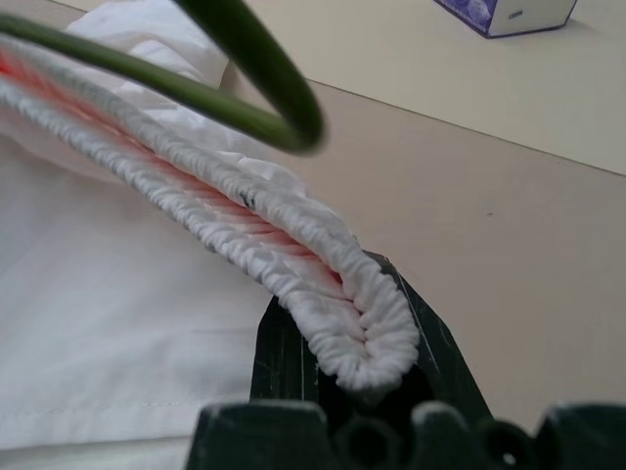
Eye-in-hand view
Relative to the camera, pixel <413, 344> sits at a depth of 0.063 m.
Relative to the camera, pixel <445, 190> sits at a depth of 0.229 m.
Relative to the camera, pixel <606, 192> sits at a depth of 0.235 m.
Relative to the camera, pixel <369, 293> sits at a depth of 0.066 m.
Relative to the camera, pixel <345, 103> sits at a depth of 0.305 m.
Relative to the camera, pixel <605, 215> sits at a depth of 0.221 m.
